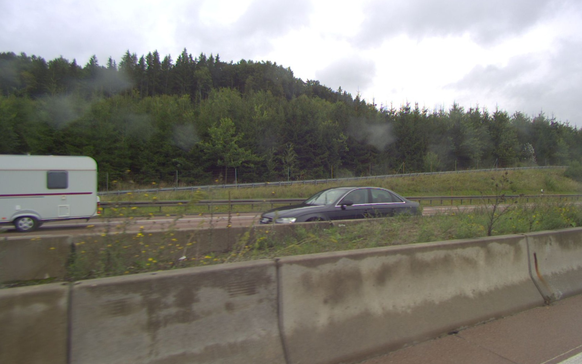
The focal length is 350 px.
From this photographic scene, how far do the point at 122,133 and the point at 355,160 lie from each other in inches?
1056

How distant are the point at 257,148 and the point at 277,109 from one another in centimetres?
954

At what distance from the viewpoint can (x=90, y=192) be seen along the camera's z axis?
41.6 ft

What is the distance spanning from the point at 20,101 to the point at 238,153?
27.2 m

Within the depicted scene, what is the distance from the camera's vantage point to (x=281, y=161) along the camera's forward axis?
4074 centimetres

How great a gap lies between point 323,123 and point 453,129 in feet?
86.2

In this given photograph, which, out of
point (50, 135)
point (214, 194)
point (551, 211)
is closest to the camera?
point (551, 211)

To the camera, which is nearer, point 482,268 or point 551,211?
point 482,268

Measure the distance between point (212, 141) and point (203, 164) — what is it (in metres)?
2.66

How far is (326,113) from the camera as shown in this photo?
52199 millimetres

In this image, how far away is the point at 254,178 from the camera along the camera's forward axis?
124 ft

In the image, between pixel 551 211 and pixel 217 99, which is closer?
pixel 551 211

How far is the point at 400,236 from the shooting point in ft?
14.8

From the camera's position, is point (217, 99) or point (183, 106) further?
point (217, 99)

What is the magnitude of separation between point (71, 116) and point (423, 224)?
3625 cm

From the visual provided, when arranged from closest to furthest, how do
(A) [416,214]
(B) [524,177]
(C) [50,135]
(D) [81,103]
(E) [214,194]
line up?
(A) [416,214]
(E) [214,194]
(C) [50,135]
(D) [81,103]
(B) [524,177]

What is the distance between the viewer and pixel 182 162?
114ft

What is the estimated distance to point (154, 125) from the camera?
37839 mm

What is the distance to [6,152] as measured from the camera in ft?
118

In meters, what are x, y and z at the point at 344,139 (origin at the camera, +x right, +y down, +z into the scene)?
(6.94, -5.33, 45.30)

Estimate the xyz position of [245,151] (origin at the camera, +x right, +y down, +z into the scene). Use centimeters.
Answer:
(-459, -299, 3591)

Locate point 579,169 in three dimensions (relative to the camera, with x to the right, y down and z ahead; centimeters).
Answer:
(4754, -194, 5609)

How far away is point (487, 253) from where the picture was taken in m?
4.02
